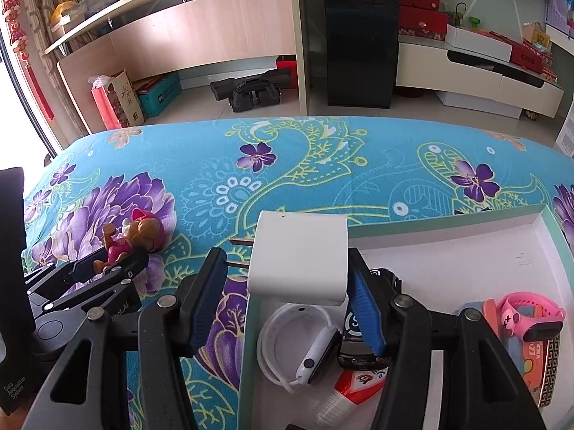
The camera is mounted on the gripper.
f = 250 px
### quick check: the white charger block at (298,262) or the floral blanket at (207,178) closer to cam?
The white charger block

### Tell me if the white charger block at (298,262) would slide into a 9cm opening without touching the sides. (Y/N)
Y

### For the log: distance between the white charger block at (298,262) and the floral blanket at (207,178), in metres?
Roughly 0.187m

